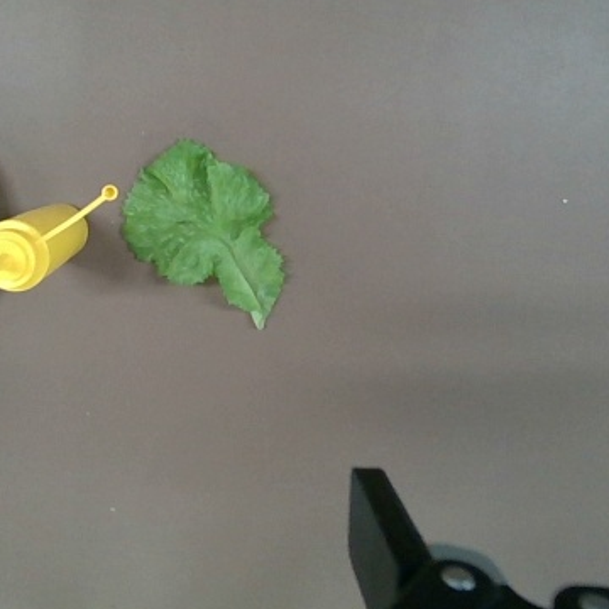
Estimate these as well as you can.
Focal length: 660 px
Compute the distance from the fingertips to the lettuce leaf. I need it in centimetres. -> 39.4 centimeters.
